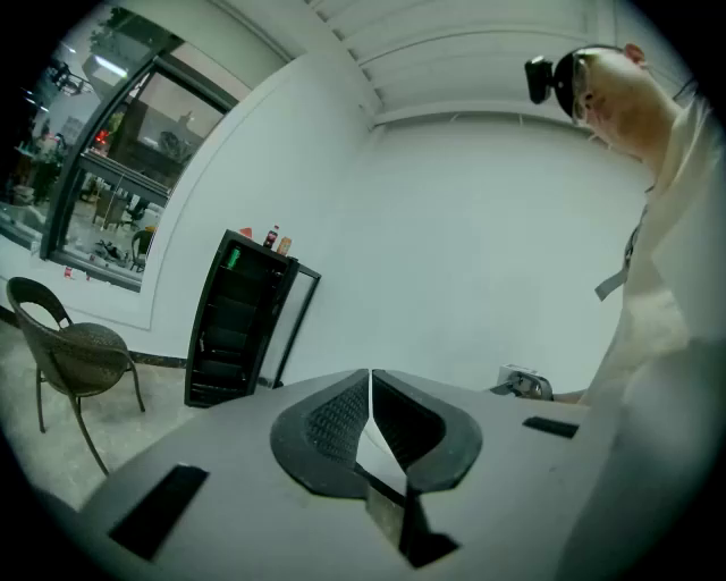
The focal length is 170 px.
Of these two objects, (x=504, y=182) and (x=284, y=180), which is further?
(x=284, y=180)

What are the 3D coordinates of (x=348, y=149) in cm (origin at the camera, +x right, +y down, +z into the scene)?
(-15.9, -128.8, 130.2)

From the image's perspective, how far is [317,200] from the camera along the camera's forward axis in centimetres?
120.9

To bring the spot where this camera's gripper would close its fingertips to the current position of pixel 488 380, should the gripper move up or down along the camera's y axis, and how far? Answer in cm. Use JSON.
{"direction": "down", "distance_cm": 34.0}

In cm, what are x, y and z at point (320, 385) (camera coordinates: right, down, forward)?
(-2.5, 5.2, 8.4)

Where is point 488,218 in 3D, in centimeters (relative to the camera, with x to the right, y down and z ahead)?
(66.2, -38.9, 77.5)

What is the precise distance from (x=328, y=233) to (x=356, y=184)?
499mm

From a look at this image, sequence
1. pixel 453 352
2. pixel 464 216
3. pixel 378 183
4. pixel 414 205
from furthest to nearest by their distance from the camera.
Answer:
pixel 378 183
pixel 414 205
pixel 464 216
pixel 453 352

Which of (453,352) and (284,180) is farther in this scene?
(284,180)

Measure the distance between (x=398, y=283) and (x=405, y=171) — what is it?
0.88 metres

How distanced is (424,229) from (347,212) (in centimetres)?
64.1

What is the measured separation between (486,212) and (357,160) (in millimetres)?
1233

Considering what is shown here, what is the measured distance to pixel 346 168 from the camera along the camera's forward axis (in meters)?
1.34

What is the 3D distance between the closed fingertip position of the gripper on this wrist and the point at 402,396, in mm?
35

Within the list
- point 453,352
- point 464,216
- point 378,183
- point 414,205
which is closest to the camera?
point 453,352

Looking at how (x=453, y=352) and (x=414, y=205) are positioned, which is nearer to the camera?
(x=453, y=352)

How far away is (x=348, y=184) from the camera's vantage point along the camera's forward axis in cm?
137.0

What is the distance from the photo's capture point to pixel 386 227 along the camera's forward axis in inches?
42.03

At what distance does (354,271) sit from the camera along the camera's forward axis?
1.09 metres

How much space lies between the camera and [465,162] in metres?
0.92

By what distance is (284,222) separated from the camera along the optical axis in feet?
3.52

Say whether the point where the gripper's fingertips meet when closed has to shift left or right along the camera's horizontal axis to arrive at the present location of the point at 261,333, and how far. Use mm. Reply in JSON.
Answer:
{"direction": "left", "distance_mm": 576}

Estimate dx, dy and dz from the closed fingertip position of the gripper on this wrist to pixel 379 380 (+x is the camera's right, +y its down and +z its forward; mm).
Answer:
(0, 1, -15)

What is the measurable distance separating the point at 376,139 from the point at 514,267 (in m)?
1.70

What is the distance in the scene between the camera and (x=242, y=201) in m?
0.84

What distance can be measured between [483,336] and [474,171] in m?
1.01

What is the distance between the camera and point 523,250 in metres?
0.65
